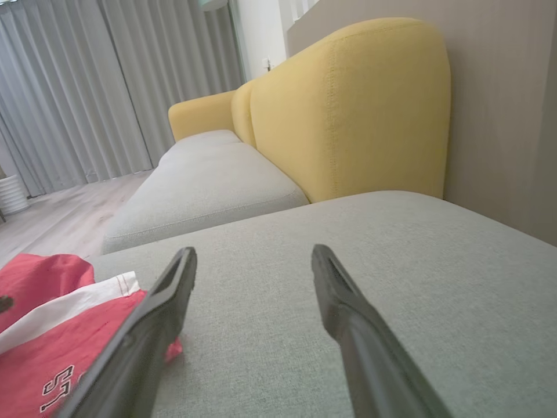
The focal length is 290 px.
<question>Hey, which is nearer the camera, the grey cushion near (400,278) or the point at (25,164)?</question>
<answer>The grey cushion near (400,278), it seems.</answer>
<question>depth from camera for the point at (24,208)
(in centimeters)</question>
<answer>About 278.5cm.</answer>
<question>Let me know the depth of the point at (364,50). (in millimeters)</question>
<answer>Around 610mm.</answer>
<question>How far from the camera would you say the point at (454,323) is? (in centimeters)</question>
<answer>About 24.2cm from the camera.</answer>
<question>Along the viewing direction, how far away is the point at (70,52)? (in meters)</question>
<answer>3.109m or so.</answer>
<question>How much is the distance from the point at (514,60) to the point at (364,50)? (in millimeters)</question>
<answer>Around 264mm, point to point.</answer>
